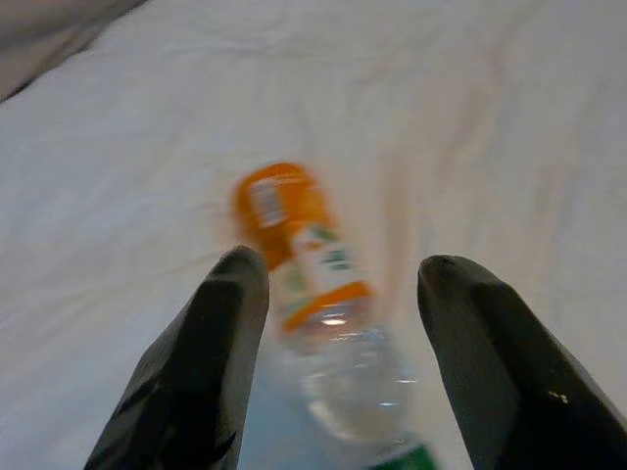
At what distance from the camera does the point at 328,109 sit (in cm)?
28.5

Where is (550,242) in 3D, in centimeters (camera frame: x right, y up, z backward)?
(14.8, -0.8, -24.1)

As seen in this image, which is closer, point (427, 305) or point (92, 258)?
point (427, 305)

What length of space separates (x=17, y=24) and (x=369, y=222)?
31.4cm

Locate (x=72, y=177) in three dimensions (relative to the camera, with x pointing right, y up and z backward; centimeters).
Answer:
(-14.9, 3.3, -24.7)

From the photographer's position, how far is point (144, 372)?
0.063 metres

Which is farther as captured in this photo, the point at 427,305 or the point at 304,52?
the point at 304,52

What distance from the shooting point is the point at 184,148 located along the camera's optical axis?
260 millimetres

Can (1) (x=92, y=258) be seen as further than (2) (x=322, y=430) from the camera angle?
Yes

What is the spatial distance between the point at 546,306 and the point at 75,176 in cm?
29.2

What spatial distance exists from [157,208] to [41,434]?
0.126 m

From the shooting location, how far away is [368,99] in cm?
29.2

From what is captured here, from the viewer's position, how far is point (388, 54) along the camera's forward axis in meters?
0.317

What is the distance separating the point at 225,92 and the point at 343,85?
0.087m

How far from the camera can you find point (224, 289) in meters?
0.075

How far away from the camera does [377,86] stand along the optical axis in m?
0.299

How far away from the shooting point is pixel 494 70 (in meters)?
0.315

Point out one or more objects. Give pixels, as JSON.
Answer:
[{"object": "clear plastic bottle", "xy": [319, 294]}]
